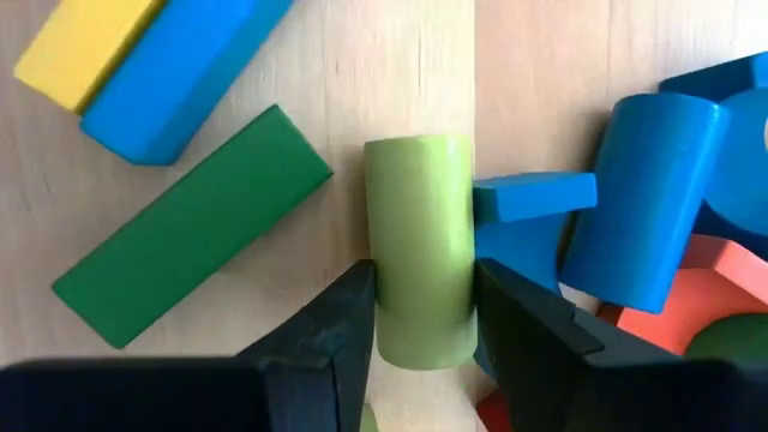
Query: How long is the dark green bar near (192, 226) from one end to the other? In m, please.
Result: 0.069 metres end to end.
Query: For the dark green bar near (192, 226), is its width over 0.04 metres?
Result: no
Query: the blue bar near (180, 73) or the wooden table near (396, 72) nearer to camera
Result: Going with the blue bar.
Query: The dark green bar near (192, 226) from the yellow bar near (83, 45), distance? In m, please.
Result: 0.044 metres or so.
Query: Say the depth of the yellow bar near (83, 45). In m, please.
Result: I'd estimate 0.079 metres.
